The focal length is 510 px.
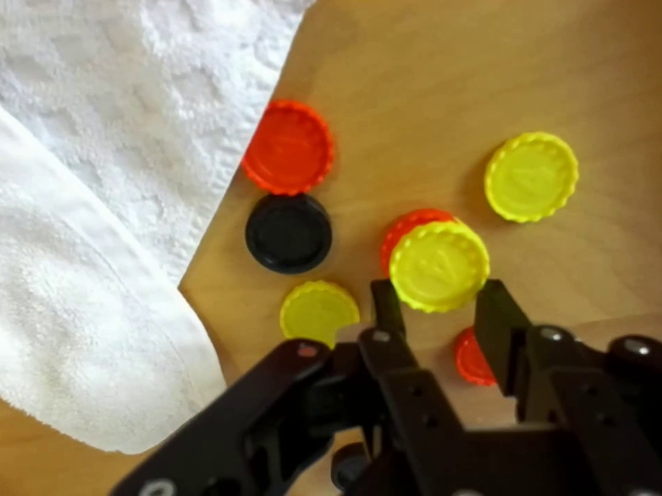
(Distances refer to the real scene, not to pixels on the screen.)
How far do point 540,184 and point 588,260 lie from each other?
0.04 metres

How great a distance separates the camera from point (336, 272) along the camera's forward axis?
0.649 ft

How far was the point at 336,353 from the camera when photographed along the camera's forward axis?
5.05 inches

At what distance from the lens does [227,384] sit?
22.7 cm

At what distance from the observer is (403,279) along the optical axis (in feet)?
0.53

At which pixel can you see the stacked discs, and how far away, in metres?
(403, 230), 0.173 metres

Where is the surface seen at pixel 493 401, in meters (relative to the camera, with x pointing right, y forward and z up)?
(0.076, 0.232, -0.072)

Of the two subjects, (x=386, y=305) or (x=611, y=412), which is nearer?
(x=611, y=412)

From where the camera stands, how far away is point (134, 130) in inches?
6.51

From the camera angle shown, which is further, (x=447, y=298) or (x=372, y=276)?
(x=372, y=276)

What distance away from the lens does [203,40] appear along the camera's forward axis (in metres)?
0.14

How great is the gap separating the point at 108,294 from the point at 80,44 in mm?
88

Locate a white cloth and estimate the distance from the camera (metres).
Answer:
(77, 207), 0.171 metres

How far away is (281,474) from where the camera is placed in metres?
0.11

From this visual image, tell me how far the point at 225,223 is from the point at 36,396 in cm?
10.7

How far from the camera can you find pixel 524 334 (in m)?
0.13

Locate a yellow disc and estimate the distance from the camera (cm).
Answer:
(438, 260), 16.1 cm

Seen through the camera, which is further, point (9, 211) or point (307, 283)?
point (307, 283)

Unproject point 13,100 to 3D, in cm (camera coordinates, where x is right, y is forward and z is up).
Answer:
(-9.8, 16.1, 4.6)

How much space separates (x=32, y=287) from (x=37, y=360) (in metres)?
0.04
